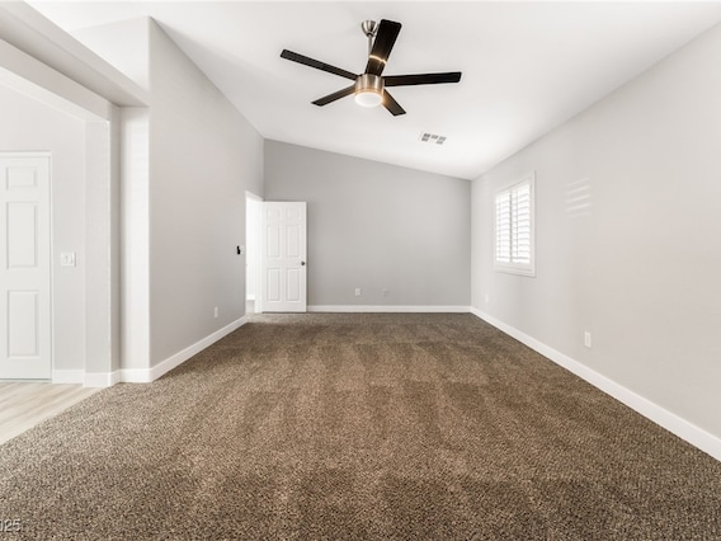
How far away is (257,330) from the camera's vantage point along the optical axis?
5123 millimetres

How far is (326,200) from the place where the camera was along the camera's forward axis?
266 inches

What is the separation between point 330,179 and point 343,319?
8.64 feet

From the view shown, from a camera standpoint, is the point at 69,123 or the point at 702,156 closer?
the point at 702,156

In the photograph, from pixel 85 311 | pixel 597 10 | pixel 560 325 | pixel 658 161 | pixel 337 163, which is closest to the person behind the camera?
pixel 597 10

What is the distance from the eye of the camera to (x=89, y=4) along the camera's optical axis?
9.05 ft

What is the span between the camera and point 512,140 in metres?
4.39

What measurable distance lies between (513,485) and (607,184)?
2.53 m

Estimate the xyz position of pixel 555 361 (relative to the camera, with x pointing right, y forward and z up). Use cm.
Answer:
(200, 373, -93)

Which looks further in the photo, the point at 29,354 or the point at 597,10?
the point at 29,354

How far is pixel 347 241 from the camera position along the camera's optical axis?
6.79 meters

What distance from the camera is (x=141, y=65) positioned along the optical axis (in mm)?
3018

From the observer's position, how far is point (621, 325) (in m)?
2.83

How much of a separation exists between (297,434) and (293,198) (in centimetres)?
519

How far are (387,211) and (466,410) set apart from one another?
15.6ft

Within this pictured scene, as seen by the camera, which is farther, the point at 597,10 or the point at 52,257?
the point at 52,257

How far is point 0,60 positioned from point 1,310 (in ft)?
7.17

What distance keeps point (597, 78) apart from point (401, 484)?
3.14 meters

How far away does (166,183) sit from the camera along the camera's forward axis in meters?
3.31

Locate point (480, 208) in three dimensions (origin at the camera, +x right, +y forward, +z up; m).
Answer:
(2.10, 6.34, 1.08)

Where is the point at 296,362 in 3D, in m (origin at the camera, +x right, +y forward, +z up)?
(-0.65, 3.64, -0.93)

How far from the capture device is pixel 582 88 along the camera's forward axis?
2.95m

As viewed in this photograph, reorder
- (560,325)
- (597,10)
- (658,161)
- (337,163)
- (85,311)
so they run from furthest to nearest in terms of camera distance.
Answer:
(337,163), (560,325), (85,311), (658,161), (597,10)
